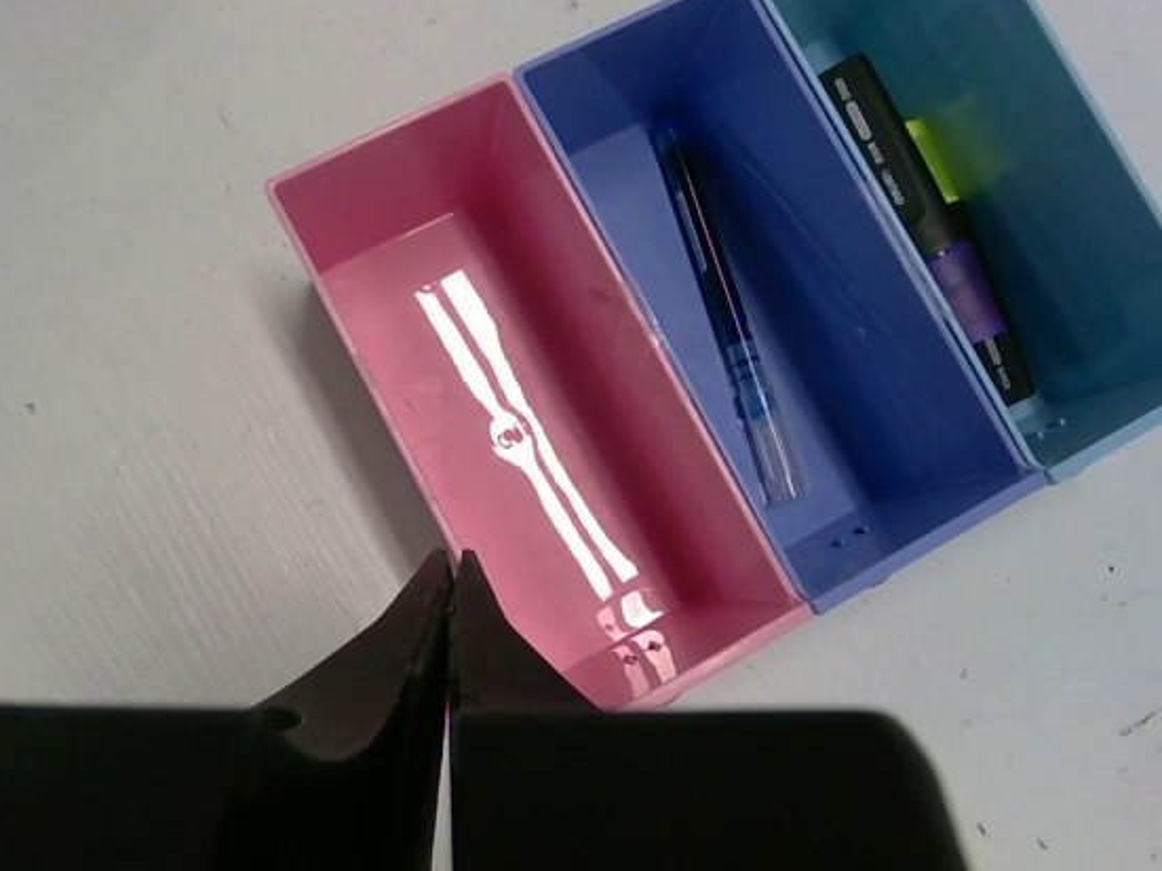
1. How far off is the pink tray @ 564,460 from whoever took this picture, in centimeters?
28.2 cm
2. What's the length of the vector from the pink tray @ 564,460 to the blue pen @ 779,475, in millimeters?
74 mm
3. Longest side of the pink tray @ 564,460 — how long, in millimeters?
167 mm
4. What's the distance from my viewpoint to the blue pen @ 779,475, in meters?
0.281 m
